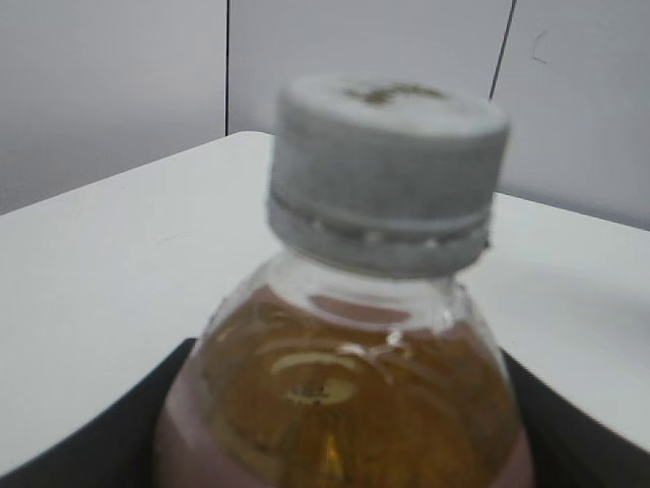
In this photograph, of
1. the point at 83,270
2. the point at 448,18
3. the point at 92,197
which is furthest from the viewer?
the point at 448,18

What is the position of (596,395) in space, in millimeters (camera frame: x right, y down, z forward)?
(148, 92, 275)

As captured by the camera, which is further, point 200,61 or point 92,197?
point 200,61

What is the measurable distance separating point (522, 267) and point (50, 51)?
457 mm

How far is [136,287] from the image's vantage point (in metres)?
0.317

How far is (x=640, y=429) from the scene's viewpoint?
0.257 metres

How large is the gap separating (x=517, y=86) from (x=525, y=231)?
0.161 meters

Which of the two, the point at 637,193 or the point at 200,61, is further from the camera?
the point at 200,61

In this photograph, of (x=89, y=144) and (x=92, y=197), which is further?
(x=89, y=144)

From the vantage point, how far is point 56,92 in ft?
1.581

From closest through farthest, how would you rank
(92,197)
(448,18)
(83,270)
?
(83,270) < (92,197) < (448,18)

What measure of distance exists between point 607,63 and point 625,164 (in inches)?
3.86

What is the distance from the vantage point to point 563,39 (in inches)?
18.96

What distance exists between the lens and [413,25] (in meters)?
0.531

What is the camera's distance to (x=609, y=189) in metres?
0.507

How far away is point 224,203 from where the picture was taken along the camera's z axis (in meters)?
0.437

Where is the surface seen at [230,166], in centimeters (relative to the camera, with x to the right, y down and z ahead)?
(-9.8, -6.3, 51.6)

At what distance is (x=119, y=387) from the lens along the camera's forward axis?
244 millimetres

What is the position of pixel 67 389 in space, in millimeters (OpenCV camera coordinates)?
(-122, 77, 239)

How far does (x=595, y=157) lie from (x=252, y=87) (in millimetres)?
405

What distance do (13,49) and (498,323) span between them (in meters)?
0.456

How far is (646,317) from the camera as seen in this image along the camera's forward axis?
1.147ft

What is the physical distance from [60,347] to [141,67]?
373mm
